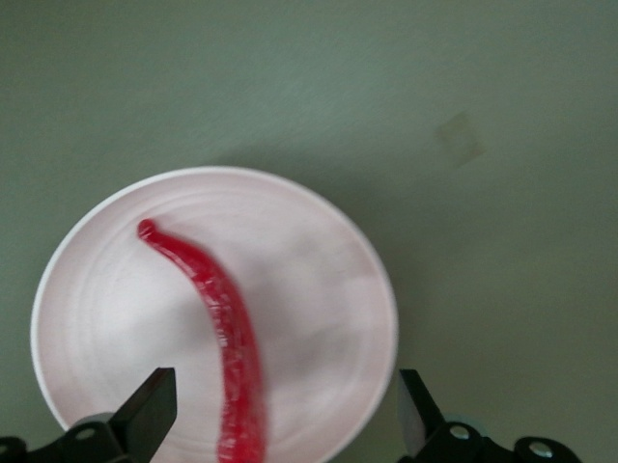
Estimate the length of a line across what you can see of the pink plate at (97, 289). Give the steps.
True size ~ 19.6 cm
Edge pixels: (32, 315), (396, 315)
Apparent size = 396 - 32 = 364 px
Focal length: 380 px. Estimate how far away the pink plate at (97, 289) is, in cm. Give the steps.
Depth = focal length * true size / apparent size = 380 * 19.6 / 364 = 20.5 cm
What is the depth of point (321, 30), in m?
0.206
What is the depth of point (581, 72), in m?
0.222
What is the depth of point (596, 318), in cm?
25.2
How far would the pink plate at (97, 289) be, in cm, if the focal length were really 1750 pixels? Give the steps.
Depth = focal length * true size / apparent size = 1750 * 19.6 / 364 = 94.2 cm
